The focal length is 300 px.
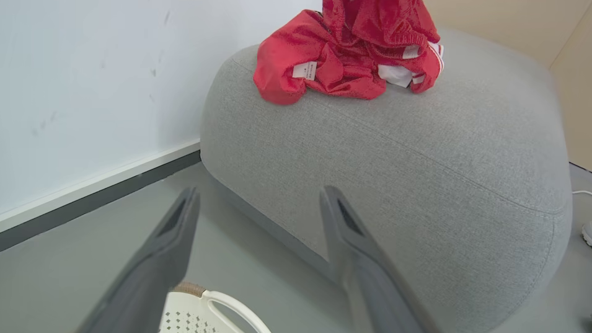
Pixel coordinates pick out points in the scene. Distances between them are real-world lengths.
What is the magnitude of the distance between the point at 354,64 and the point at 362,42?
0.029 metres

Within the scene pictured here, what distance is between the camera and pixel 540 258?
35.0 cm

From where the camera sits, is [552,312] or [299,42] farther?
[552,312]

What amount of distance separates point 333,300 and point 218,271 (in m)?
0.212

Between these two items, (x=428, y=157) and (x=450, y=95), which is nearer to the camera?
(x=428, y=157)

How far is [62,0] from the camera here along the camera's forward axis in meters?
0.367

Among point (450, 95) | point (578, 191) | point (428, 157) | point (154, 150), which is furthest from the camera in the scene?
point (578, 191)

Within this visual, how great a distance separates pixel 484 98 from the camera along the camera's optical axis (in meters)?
0.492

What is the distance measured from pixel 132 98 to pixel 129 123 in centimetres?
5.0

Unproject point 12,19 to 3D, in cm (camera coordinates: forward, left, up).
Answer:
(33.0, 35.0, 18.6)

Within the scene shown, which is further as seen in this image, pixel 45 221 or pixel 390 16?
pixel 45 221

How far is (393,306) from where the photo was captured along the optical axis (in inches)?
3.07

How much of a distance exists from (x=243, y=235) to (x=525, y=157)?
0.459 meters

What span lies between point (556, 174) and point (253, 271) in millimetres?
459

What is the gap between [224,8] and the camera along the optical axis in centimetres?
59.8

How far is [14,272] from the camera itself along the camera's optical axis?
404 millimetres

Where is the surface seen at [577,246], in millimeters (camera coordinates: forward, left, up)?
(886, -789, -225)

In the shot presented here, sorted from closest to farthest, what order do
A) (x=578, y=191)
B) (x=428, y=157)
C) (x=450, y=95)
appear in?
(x=428, y=157) → (x=450, y=95) → (x=578, y=191)

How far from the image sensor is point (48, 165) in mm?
442

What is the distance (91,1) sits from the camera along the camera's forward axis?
39.7 cm

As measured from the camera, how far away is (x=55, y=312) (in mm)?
381

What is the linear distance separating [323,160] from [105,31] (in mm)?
382

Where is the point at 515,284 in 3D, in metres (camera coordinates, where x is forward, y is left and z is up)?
(0.357, -0.251, -0.135)
